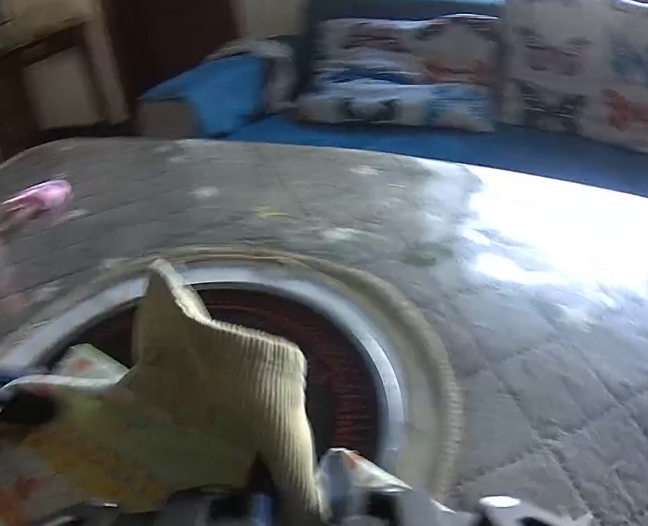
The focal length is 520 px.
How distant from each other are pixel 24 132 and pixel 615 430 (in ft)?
11.34

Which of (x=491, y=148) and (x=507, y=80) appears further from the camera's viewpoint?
(x=507, y=80)

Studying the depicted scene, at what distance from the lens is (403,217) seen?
401 millimetres

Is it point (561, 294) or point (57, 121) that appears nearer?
point (561, 294)

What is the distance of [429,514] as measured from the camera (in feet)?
0.26

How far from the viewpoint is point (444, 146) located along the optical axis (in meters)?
1.36

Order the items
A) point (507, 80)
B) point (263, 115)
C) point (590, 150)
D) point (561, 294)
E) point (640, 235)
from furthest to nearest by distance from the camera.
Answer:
1. point (263, 115)
2. point (507, 80)
3. point (590, 150)
4. point (640, 235)
5. point (561, 294)

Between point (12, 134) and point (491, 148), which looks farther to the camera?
point (12, 134)

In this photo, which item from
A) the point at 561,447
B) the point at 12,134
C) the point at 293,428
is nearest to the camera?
the point at 293,428

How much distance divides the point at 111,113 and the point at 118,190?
98.64 inches

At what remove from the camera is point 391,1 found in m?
1.66

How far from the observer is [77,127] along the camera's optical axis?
2.84m

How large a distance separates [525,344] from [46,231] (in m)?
0.44

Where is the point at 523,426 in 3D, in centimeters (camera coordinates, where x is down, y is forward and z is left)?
(7.6, 22.7, -9.7)

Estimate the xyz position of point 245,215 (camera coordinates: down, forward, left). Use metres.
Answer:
(-0.040, 0.428, 0.065)

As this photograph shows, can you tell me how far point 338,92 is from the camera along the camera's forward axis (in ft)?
5.18

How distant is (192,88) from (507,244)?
127.4 centimetres

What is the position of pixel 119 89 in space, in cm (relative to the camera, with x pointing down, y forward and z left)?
(-97.8, 257.2, 108.7)

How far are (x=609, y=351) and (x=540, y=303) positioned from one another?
5.5 centimetres

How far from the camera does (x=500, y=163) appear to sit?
1.27 m

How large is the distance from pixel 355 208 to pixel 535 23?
53.72 inches

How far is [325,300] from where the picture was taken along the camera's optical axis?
1.065 feet

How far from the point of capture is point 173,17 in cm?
243.9
